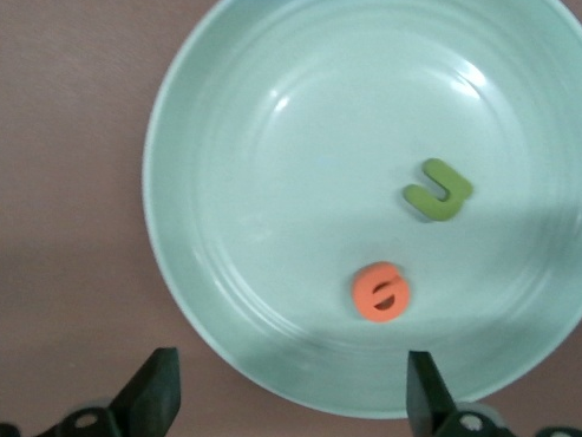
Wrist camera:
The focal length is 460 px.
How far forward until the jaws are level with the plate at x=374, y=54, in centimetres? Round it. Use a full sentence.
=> In the gripper's forward direction, the gap from the tips to the plate at x=374, y=54 measures 5 centimetres.
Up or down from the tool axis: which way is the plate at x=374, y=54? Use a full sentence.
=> To aim directly at the plate at x=374, y=54, the end effector must shift, in its own frame, up.
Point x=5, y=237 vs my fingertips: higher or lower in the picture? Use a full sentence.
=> Point x=5, y=237 is higher in the picture.
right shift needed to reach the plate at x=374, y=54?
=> Yes.
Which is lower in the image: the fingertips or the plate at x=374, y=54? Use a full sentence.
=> In the image, the fingertips appear lower than the plate at x=374, y=54.
